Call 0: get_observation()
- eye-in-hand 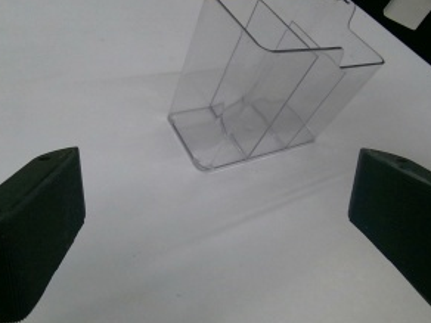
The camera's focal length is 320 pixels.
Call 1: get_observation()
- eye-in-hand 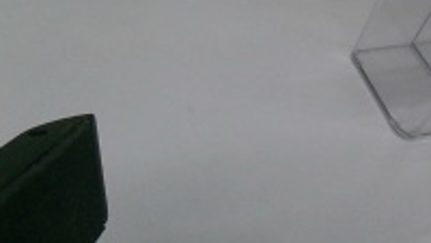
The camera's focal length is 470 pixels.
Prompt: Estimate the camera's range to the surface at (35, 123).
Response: about 19 cm

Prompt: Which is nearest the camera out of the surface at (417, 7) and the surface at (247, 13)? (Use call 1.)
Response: the surface at (417, 7)

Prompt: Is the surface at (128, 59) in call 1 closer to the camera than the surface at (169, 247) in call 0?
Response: no

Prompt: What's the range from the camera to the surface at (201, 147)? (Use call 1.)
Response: about 19 cm

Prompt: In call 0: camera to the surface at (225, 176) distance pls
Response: about 23 cm

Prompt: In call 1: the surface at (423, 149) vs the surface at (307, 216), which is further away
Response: the surface at (423, 149)

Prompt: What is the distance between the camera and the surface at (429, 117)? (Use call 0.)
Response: about 40 cm

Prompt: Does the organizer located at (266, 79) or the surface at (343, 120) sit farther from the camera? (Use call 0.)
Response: the surface at (343, 120)

